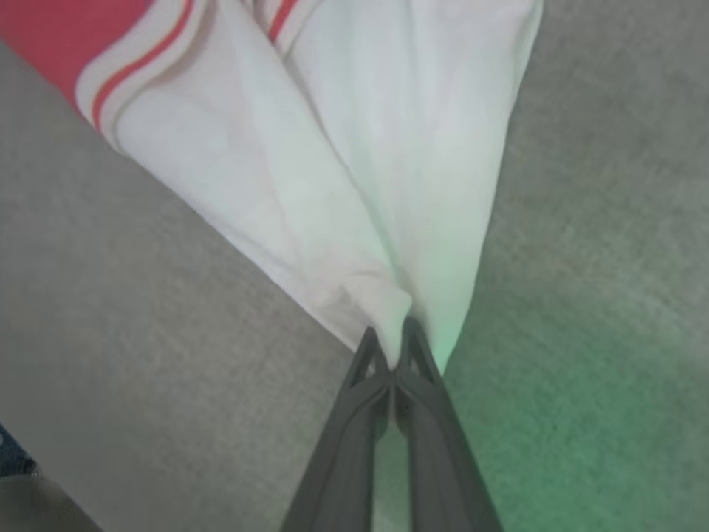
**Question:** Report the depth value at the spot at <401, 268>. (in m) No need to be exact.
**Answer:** It's 0.10 m away.

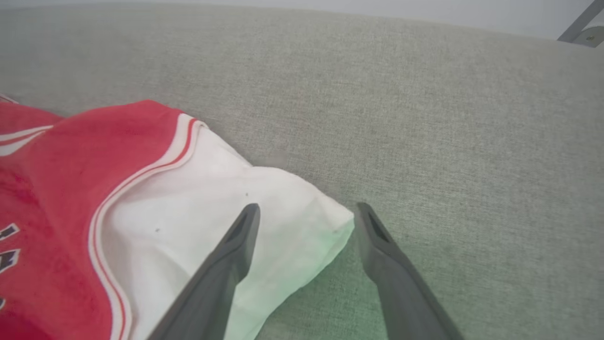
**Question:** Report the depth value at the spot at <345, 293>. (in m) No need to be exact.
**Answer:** It's 0.13 m away.

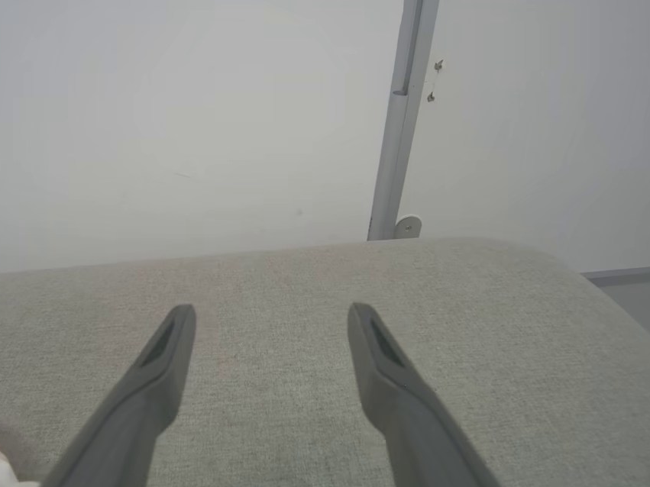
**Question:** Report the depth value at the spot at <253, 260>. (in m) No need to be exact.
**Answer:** It's 0.35 m away.

